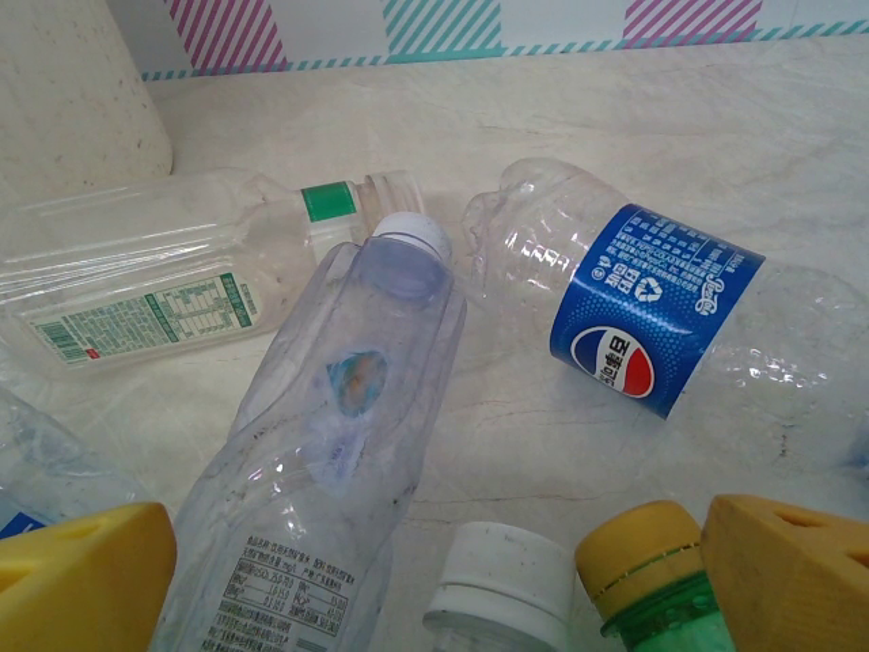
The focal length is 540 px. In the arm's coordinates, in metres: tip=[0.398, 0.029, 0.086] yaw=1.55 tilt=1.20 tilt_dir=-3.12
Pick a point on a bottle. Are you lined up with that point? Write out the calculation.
Bottle: pixel (291, 515)
Where the gripper would land if lowered vertically: (451, 581)
Gap right in the image ≈ -0.037 m
Gap up in the image ≈ 0.015 m
Image right, in the arm's axes = (cos(yaw), sin(yaw)) = (cos(1.55), sin(1.55)) = (0.021, 1.000)
Image up, in the arm's axes = (-sin(yaw), cos(yaw)) = (-1.000, 0.021)
Move = gap right × image right + gap up × image up = -0.037 × (0.021, 1.000) + 0.015 × (-1.000, 0.021) = (-0.016, -0.037) m
New position = tip + move = (0.398, 0.029) + (-0.016, -0.037) = (0.382, -0.008) m
Length of the move = √((-0.016)² + (-0.037)²) = 0.040 m
Lined up (within 0.02 m)? 0.040 ≥ 0.02, so no
